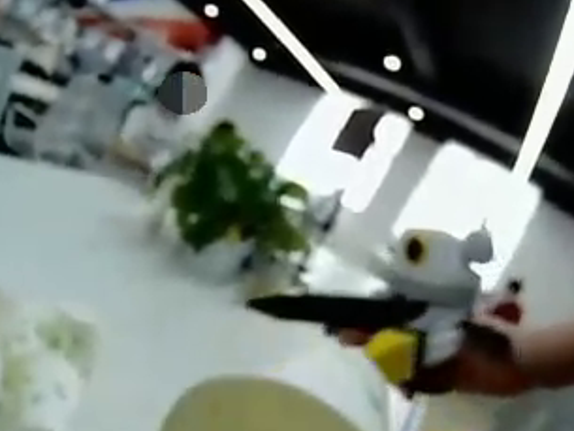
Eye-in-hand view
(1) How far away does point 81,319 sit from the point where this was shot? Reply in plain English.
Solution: Looking through the camera, point 81,319 is about 36.3 centimetres away.
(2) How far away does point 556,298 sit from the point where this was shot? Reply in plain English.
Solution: Looking through the camera, point 556,298 is about 425.1 centimetres away.
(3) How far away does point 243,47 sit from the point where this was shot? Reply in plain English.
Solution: Looking through the camera, point 243,47 is about 648.5 centimetres away.
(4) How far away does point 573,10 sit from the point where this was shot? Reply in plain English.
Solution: Looking through the camera, point 573,10 is about 144.7 centimetres away.
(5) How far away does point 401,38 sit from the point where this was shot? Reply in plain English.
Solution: Looking through the camera, point 401,38 is about 387.5 centimetres away.
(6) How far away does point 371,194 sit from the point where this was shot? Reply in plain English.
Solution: Looking through the camera, point 371,194 is about 551.6 centimetres away.
